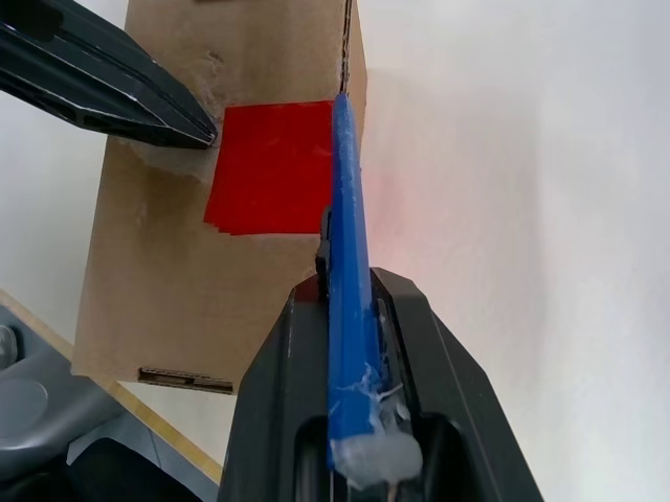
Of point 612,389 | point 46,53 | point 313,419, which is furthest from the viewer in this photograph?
point 612,389

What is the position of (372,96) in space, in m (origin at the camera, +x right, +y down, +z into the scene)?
(0.022, -0.078, 0.207)

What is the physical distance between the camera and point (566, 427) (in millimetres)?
166

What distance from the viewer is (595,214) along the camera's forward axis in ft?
0.58

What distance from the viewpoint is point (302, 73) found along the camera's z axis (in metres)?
0.15

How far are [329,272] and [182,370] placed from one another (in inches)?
3.47

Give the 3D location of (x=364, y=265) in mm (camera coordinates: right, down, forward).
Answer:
(6, 2, 71)

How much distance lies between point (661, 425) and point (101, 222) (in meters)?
0.23

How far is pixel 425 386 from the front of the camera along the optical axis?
6.1 centimetres

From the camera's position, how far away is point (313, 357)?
6.5 centimetres

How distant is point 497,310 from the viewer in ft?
0.59

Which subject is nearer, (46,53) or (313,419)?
(313,419)

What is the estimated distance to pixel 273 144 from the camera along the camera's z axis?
0.478ft

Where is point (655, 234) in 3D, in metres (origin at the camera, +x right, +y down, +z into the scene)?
(0.138, -0.007, 0.171)

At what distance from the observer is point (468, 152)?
0.631 feet

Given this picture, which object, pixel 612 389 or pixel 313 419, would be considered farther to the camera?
pixel 612 389

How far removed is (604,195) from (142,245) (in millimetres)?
192

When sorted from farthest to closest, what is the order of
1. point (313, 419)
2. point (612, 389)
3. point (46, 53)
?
point (612, 389) > point (46, 53) > point (313, 419)

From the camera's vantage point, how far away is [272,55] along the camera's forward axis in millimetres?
151

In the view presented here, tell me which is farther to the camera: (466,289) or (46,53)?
(466,289)

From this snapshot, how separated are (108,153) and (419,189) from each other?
0.13 meters

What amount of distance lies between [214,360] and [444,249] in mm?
111

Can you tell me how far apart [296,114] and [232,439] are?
0.380 feet
